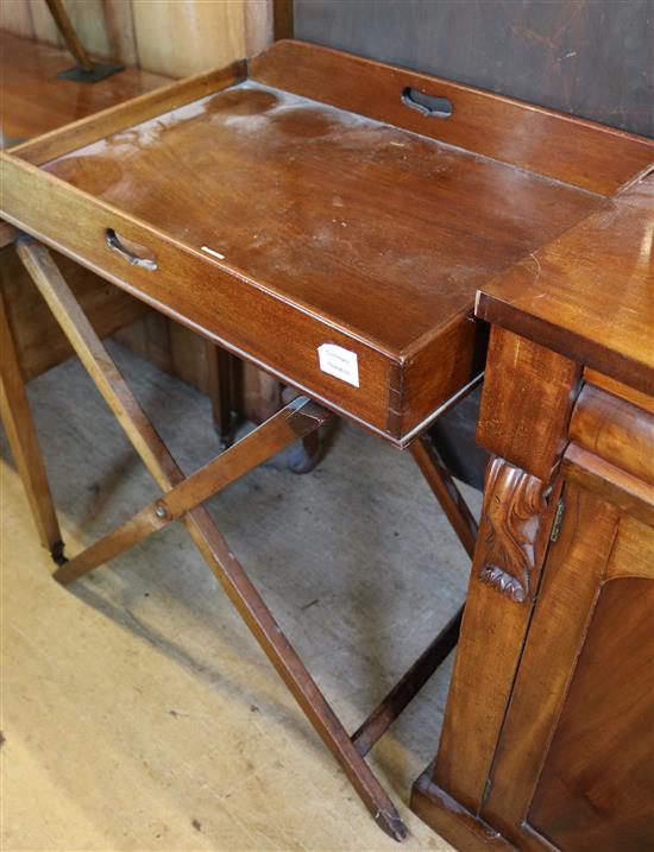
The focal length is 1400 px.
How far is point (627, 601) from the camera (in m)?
1.46
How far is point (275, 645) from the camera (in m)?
1.87
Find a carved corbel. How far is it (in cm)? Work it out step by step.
Position in the image: (511, 529)
Opposite edges: (511, 599), (513, 465)
Size in the image = √((513 - 511)² + (599 - 465)²) = 134 px
Real size ≈ 14.3 cm
Distance from the camera = focal length · real size / size in the image = 1400 · 14.3 / 134 = 149.4 cm
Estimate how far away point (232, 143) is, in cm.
185.6
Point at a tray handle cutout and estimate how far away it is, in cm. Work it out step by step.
Position in the image: (130, 251)
Opposite edges: (105, 234), (156, 267)
Size in the image = √((156 - 105)² + (267 - 234)²) = 61 px
Real size ≈ 7.3 cm
Distance from the camera = focal length · real size / size in the image = 1400 · 7.3 / 61 = 167.5 cm
